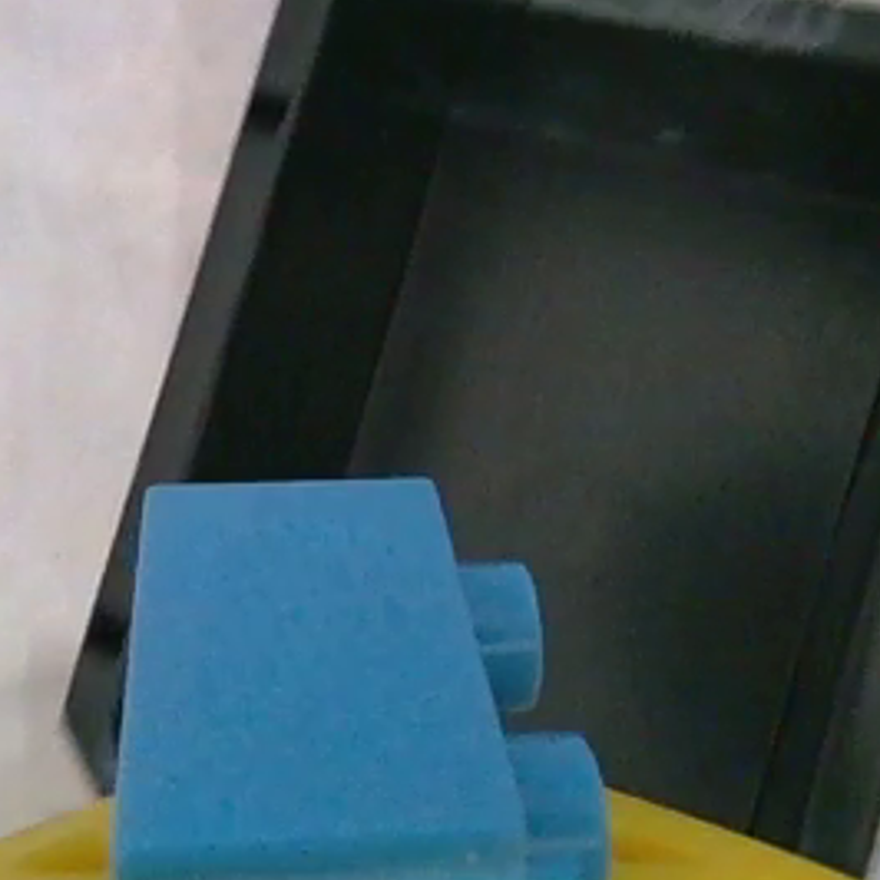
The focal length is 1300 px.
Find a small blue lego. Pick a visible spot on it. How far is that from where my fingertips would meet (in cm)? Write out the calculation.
Where the fingertips would meet: at (352, 855), depth ~ 9.3 cm
Small blue lego: at (342, 848), depth ~ 6.4 cm
Ahead = object depth - fingertip depth = 6.4 - 9.3 = -2.9 cm
Right of the fingertips ~ -0.1 cm
Down from the fingertips ~ -1.1 cm
Total distance = sqrt(ahead**2 + right**2 + down**2) = sqrt((-2.9)**2 + (-0.1)**2 + (-1.1)**2) = 3.1 cm
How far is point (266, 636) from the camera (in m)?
0.077
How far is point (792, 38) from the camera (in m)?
0.186
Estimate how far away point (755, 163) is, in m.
0.251
